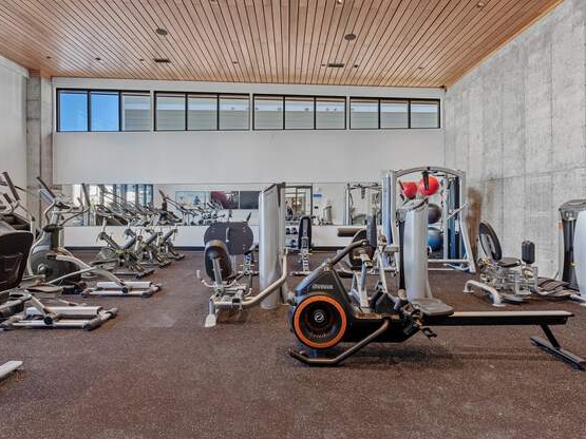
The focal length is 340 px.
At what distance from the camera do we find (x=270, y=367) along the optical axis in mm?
2568

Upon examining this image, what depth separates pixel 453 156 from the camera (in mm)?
8817

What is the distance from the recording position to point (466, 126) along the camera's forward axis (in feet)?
26.8

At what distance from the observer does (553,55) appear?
5.51 metres

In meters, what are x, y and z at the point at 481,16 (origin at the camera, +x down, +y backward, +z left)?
(-3.38, -5.75, -3.14)

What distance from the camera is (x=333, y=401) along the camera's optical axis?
2.12m

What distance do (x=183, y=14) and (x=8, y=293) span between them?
16.7 feet

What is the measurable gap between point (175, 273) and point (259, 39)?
4.73 m

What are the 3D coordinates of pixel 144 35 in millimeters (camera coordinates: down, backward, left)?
(-3457, -6284, 2799)

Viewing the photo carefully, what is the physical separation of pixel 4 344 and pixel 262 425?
2.63m

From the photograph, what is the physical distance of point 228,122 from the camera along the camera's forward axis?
941cm

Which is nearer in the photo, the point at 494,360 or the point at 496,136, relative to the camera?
the point at 494,360

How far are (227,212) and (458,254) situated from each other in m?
5.75

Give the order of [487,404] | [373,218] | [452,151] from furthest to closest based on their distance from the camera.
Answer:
[452,151], [373,218], [487,404]

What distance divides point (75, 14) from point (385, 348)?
689 centimetres

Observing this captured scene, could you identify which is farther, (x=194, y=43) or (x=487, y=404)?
(x=194, y=43)

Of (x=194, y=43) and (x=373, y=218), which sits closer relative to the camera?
(x=373, y=218)

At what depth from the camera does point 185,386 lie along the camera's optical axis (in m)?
2.28

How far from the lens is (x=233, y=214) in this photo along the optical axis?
30.8 feet

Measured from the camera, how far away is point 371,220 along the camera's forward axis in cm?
574

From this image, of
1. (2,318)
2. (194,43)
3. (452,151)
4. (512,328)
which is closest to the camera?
(2,318)

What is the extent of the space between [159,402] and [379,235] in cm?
255

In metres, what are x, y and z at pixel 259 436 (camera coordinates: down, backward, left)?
(1.14, -1.79, 0.18)
